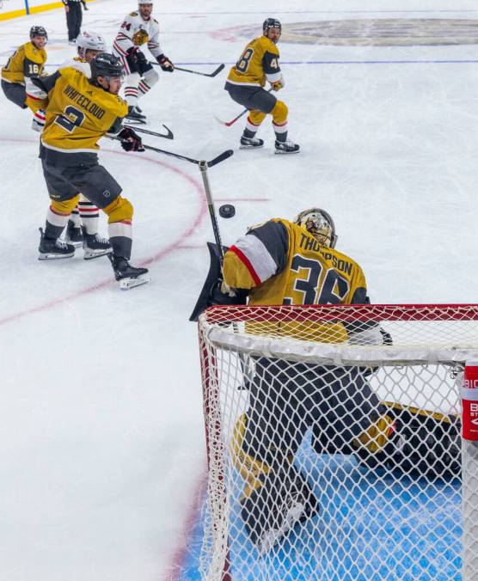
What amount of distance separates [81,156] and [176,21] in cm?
1115

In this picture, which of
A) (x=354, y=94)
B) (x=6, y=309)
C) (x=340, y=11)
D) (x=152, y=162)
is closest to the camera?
(x=6, y=309)

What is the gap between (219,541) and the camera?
7.11 ft

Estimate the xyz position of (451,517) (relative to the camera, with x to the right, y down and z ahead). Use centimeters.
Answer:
(59, 63, 234)

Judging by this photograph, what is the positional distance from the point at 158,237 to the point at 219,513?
9.66 feet

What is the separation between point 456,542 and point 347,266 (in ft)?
2.69

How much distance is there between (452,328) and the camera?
2.15m

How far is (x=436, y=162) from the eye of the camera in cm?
628

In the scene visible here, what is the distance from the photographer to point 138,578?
2.26 meters

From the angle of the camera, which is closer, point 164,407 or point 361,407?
point 361,407

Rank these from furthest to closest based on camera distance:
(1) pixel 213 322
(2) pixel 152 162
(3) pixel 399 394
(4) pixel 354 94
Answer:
1. (4) pixel 354 94
2. (2) pixel 152 162
3. (3) pixel 399 394
4. (1) pixel 213 322

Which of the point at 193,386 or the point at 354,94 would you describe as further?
the point at 354,94

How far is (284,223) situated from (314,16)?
43.6 ft

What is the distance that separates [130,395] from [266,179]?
308 cm

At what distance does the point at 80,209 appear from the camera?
15.2 ft

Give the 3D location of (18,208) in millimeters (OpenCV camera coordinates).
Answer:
(-1472, -548, 5589)

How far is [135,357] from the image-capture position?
11.6 feet

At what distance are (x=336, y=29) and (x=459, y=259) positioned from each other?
9.38 metres

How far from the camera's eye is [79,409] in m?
3.15

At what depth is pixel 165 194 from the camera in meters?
5.76

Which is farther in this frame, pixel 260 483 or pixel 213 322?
pixel 260 483

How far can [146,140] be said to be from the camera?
24.2 feet

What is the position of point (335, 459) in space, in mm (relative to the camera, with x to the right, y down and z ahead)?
(304, 531, 2643)
